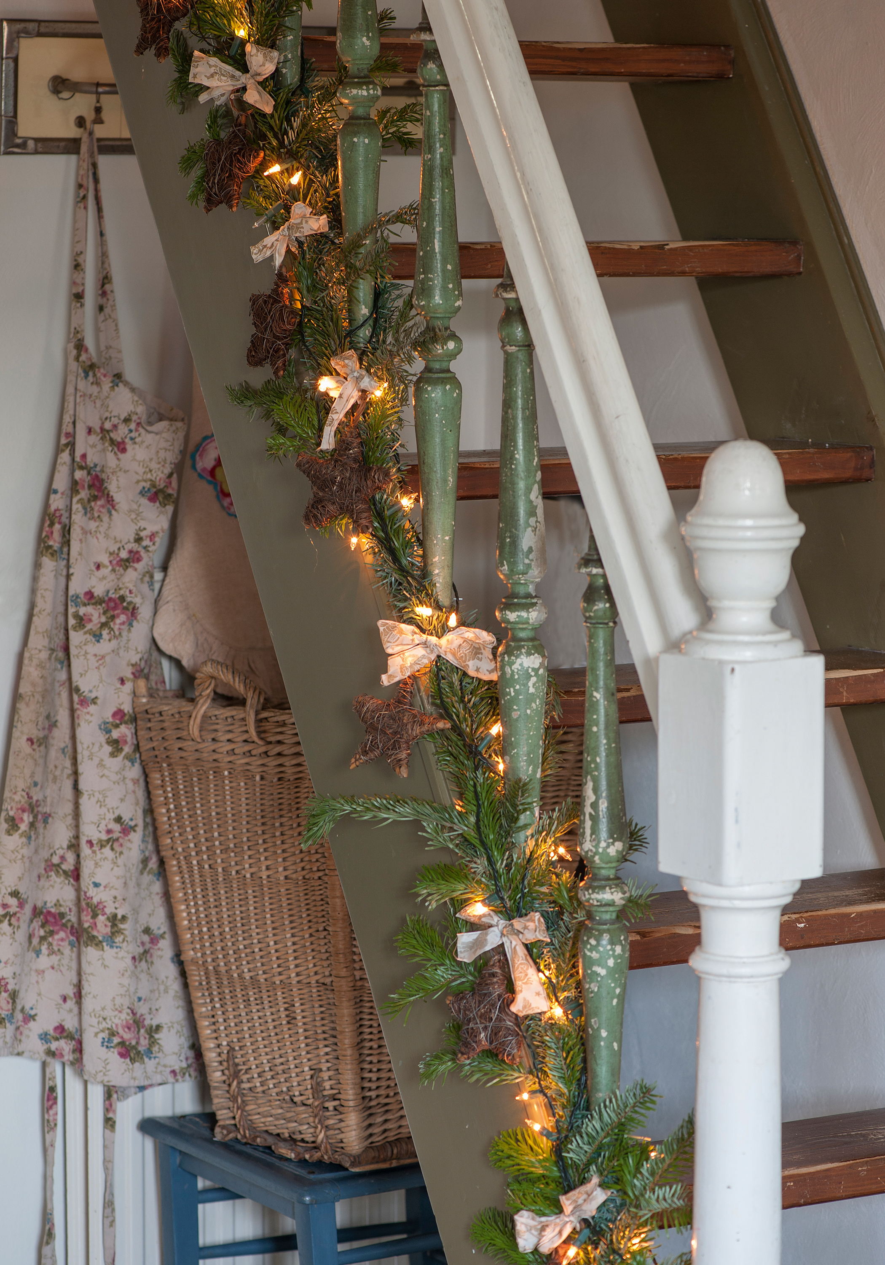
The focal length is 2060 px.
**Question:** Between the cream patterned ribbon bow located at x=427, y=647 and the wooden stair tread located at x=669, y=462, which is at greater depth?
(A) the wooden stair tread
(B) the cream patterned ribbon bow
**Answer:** A

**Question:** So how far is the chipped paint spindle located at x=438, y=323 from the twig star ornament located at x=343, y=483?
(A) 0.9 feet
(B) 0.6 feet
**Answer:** B

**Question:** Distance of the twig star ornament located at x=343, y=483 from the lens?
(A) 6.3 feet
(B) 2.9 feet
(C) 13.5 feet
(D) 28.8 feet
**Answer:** A

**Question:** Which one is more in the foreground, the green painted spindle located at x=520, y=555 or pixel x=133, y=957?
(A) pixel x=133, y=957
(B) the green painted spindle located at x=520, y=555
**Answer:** B

